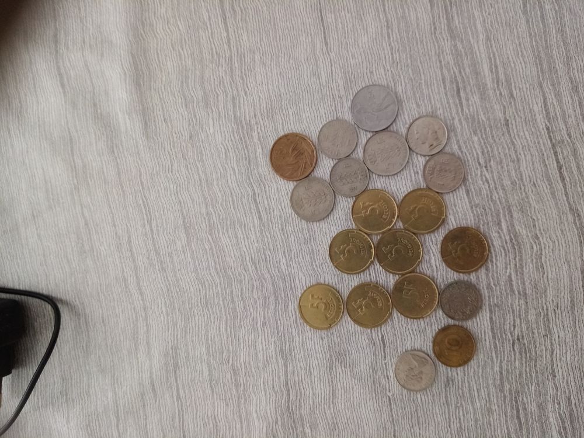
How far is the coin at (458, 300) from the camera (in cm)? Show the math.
Endpoints: (438, 300), (483, 300)
Real size ≈ 2.3 cm
Apparent size = 483 - 438 = 45 px
Focal length ≈ 440 px
Depth = focal length × real size / apparent size = 440 × 2.3 / 45 = 22.5 cm
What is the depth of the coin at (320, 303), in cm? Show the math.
Endpoints: (320, 283), (320, 330)
Real size ≈ 2.5 cm
Apparent size = 330 - 283 = 47 px
Depth = focal length × real size / apparent size = 440 × 2.5 / 47 = 23.4 cm
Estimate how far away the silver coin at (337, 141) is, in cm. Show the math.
Endpoints: (337, 118), (337, 159)
Real size ≈ 2.2 cm
Apparent size = 159 - 118 = 41 px
Depth = focal length × real size / apparent size = 440 × 2.2 / 41 = 23.6 cm
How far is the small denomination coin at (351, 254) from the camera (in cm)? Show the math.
Endpoints: (328, 251), (374, 251)
Real size ≈ 2.5 cm
Apparent size = 374 - 328 = 46 px
Depth = focal length × real size / apparent size = 440 × 2.5 / 46 = 23.9 cm
